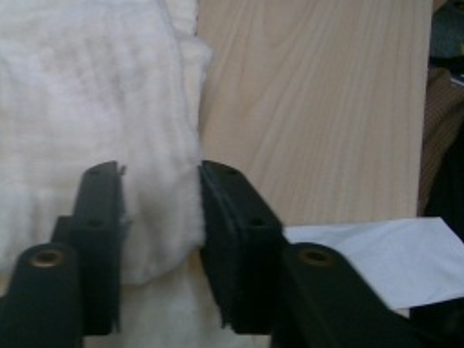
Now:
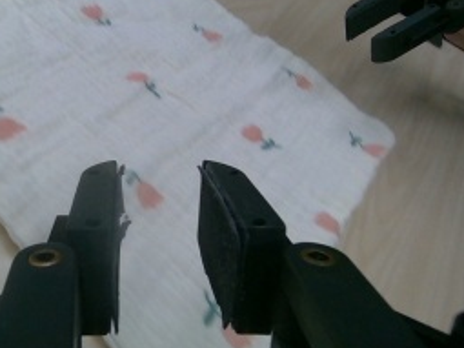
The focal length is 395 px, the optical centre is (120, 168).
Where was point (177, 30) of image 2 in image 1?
out of view
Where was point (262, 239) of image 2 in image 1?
on the gripper
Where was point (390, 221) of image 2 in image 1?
[285, 38]
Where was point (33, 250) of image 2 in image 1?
on the gripper
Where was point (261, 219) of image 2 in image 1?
on the gripper
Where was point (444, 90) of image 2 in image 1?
out of view
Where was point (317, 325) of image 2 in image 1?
on the gripper
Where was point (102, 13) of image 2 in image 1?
out of view
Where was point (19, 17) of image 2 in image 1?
out of view
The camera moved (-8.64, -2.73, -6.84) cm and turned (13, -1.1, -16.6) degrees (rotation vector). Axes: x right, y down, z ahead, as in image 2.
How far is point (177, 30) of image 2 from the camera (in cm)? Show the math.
Match in image 1: out of view, so can't triangulate
Depth by eye ~ 31.3 cm
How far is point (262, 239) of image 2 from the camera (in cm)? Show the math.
Match in image 1: it moves with the camera, so can't triangulate
Depth by eye ~ 7.4 cm
